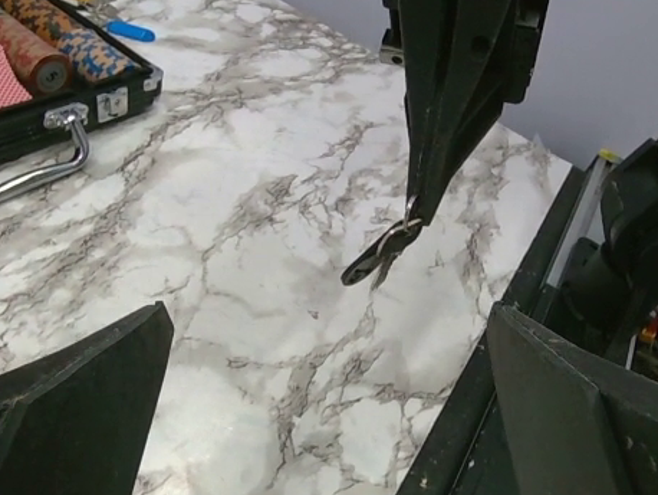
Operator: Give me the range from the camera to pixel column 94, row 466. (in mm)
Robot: Approximately 108 mm.
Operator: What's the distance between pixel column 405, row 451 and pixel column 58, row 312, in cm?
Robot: Best guess: 22.8 cm.
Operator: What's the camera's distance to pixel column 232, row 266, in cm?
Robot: Its depth is about 40.8 cm.
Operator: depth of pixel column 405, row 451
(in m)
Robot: Roughly 0.342 m from the viewpoint.
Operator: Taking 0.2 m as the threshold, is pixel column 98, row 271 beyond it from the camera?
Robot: Yes.
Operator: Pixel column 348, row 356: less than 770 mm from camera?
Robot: Yes.
